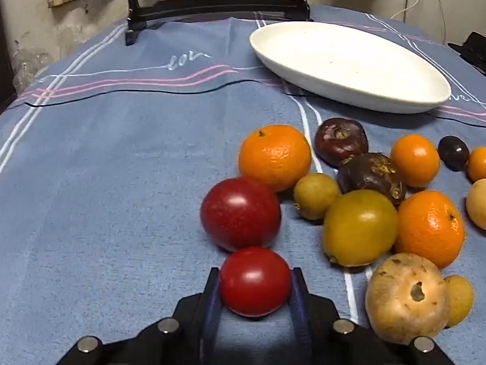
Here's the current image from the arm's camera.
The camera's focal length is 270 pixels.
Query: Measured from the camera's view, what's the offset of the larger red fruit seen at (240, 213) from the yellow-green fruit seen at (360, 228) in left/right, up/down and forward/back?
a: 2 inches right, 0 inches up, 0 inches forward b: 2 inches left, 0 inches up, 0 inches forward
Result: b
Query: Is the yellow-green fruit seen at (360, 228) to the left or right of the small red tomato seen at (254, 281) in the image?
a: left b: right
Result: b
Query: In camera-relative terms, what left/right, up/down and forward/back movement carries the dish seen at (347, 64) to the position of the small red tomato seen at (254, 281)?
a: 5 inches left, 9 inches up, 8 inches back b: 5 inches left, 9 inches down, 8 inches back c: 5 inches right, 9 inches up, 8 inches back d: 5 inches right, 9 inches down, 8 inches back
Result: b
